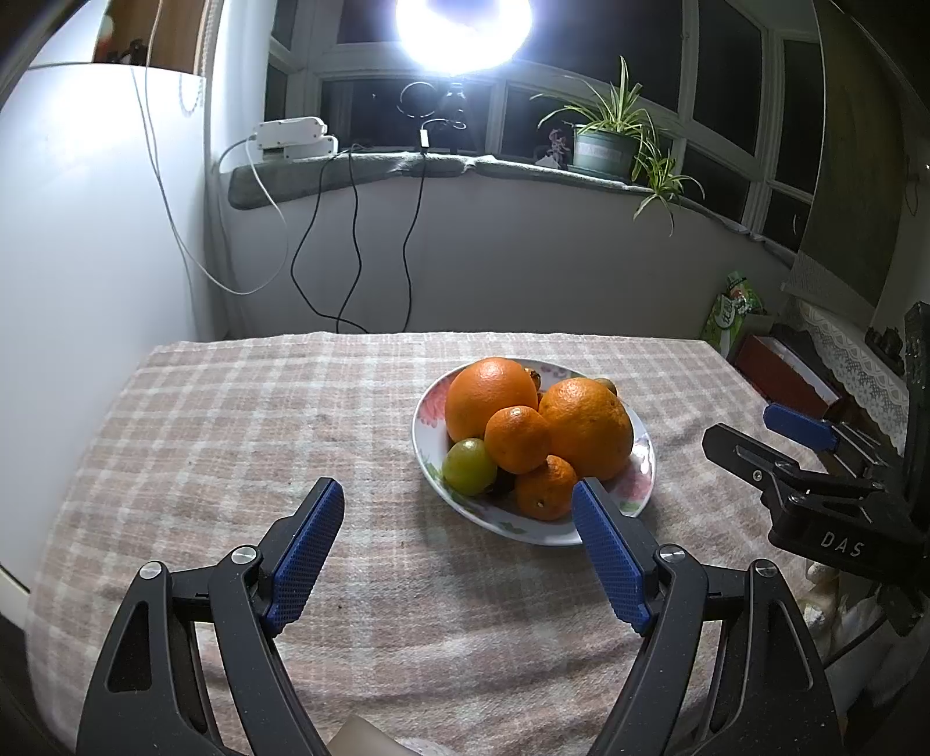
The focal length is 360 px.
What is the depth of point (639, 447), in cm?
24.1
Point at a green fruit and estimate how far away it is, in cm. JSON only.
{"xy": [469, 468], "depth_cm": 19.6}
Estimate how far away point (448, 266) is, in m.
0.627
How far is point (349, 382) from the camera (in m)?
0.319
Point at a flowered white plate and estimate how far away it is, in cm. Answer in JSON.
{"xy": [631, 489], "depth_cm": 21.3}
